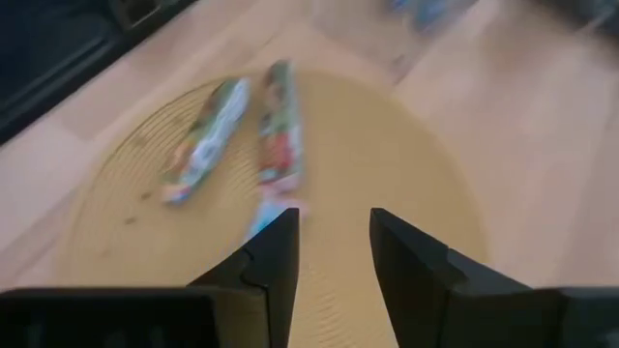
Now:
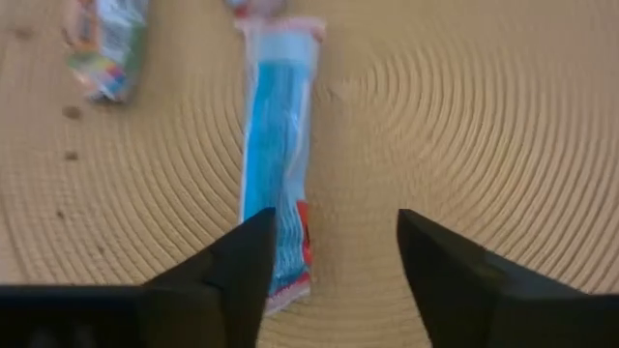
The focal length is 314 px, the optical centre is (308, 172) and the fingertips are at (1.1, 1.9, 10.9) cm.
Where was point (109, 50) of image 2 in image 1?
[186, 179]
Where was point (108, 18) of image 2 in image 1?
[195, 162]
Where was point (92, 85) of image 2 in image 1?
[168, 193]
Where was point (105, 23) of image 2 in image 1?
[192, 164]
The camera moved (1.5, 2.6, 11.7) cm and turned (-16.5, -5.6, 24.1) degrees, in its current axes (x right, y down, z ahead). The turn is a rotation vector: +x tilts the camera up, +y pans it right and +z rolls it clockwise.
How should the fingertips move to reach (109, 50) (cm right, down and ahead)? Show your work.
In image 1: (186, 179)
Lens distortion: small
Corrected for the turn = (186, 179) rotated by (16.5, 5.6, -24.1) degrees = (213, 134)
Disparity in x = 213 − 109 = 104 px
Pixels from centre = 213 − 308 = -95 px
Depth = (focal length × move right − pixels from centre × move ahead) / disparity = (314 × 1.5 − (-95) × 11.7) / 104 = (471 − (-1111.5)) / 104 = 1582.5 / 104 = 15.2 cm
Right of the camera = (x − centre x) × depth / focal length = (109 − 308) × 15.2 / 314 = -9.6 cm
Down from the camera = (y − centre y) × depth / focal length = (50 − 172) × 15.2 / 314 = -5.9 cm
From the fingertips = (right, down, depth) − fingertips = (-9.6, -5.9, 15.2) − (1.1, 1.9, 10.9) = (-10.7, -7.8, 4.3) cm
If I closed now, would that point be between the fingertips? no
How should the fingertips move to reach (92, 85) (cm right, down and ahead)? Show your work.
In image 1: (168, 193)
Lens distortion: small
Corrected for the turn = (168, 193) rotated by (16.5, 5.6, -24.1) degrees = (204, 153)
Disparity in x = 204 − 92 = 112 px
Pixels from centre = 204 − 308 = -104 px
Depth = (focal length × move right − pixels from centre × move ahead) / disparity = (314 × 1.5 − (-104) × 11.7) / 112 = (471 − (-1216.8)) / 112 = 1687.8 / 112 = 15.1 cm
Right of the camera ≈ -10.5 cm
Down from the camera ≈ -4.3 cm
From the fingertips = (right, down, depth) − fingertips = (-10.5, -4.3, 15.1) − (1.1, 1.9, 10.9) = (-11.6, -6.2, 4.2) cm
If I closed now, would that point be between the fingertips? no
